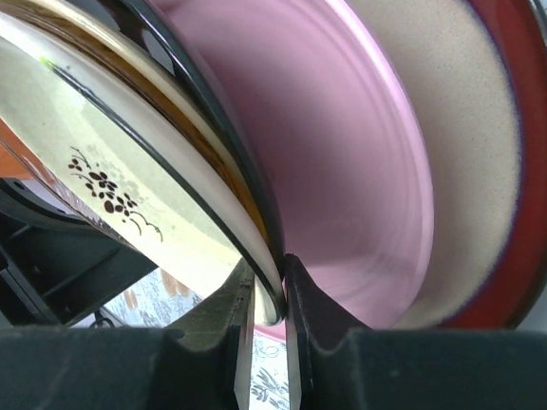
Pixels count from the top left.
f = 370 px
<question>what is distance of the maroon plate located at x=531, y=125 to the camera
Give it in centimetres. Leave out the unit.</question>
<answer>11.0</answer>
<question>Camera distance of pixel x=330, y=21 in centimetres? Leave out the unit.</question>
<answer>14.8</answer>
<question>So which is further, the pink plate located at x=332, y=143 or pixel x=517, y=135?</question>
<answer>pink plate located at x=332, y=143</answer>
